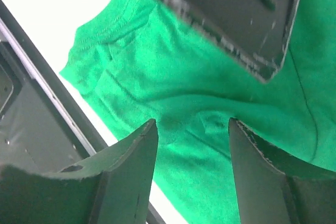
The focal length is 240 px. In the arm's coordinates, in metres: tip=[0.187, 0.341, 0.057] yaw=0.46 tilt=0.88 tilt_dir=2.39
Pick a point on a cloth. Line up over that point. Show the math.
Cloth: pixel (182, 87)
Going straight down, the gripper lands at: (214, 118)
Error right in the image ~ -0.029 m
Error up in the image ~ 0.023 m
Image right, in the arm's axes = (cos(yaw), sin(yaw)) = (cos(0.46), sin(0.46)) = (0.896, 0.444)
Image up, in the arm's axes = (-sin(yaw), cos(yaw)) = (-0.444, 0.896)
Move = error right * image right + error up * image up = -0.029 * (0.896, 0.444) + 0.023 * (-0.444, 0.896) = (-0.036, 0.008) m
Target = tip + move = (0.187, 0.341) + (-0.036, 0.008) = (0.151, 0.349) m
Length of the move = sqrt((-0.036)**2 + 0.008**2) = 0.037 m
Lined up to begin with (within 0.02 m)? 0.037 >= 0.02, so no
